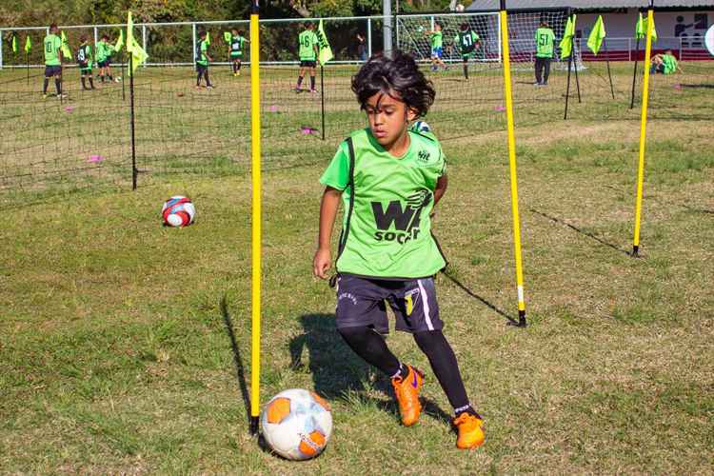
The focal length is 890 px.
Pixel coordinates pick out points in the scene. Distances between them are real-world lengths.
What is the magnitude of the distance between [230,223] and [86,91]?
19.8 m

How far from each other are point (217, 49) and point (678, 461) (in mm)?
33047

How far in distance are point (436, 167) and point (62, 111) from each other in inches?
748

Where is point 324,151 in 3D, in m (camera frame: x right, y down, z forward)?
(-0.55, -1.45, 15.04)

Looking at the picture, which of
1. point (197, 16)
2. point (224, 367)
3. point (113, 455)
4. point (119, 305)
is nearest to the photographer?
point (113, 455)

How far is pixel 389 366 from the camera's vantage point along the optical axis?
465 cm

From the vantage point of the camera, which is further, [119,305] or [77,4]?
[77,4]

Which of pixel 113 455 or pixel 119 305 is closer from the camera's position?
pixel 113 455

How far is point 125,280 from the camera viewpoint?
7582 mm

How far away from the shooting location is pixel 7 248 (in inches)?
341

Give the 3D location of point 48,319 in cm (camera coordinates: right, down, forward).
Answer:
(-227, 60, 658)

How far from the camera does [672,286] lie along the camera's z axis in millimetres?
7113

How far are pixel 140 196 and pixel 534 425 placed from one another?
761cm

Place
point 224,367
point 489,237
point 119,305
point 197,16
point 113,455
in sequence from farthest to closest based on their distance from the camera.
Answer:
point 197,16 > point 489,237 > point 119,305 > point 224,367 > point 113,455

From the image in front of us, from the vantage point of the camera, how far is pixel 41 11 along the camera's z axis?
146 feet

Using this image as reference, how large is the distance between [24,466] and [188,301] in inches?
103

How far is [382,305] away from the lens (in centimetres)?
463

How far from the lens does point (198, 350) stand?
5855mm

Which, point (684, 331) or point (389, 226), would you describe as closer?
point (389, 226)

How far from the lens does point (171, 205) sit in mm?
9508

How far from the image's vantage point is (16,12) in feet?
146

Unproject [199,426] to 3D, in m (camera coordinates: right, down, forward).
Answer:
(-0.84, 1.01, 4.75)

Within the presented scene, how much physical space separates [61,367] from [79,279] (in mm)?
2146
